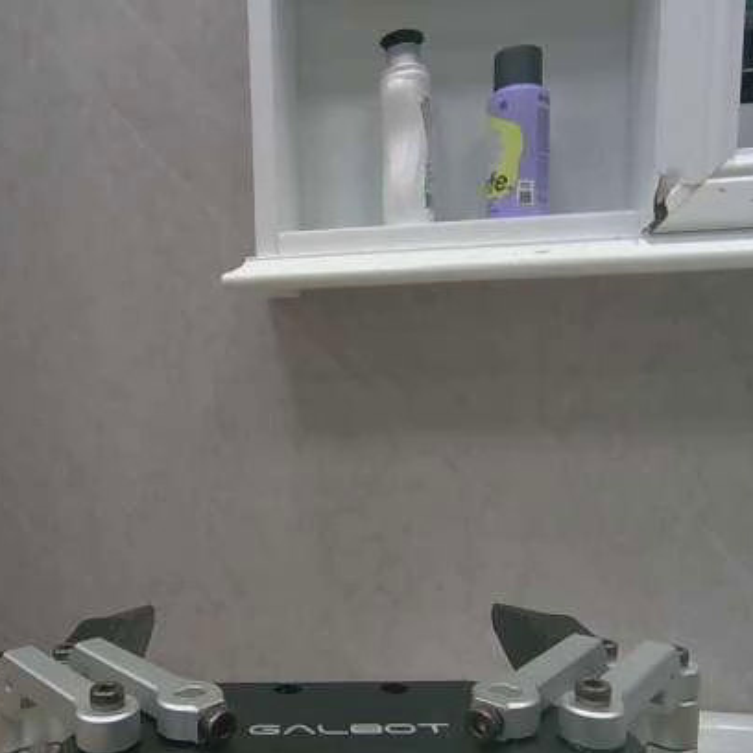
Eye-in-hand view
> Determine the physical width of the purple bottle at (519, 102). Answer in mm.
approximately 40mm
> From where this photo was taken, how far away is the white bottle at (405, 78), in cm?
approximately 53.7cm
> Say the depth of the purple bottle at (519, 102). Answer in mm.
approximately 505mm
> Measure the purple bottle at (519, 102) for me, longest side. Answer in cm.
approximately 12.0cm
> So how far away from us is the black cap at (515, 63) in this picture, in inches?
approximately 20.0in
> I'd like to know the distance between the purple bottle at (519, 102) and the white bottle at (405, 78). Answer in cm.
approximately 8.8cm
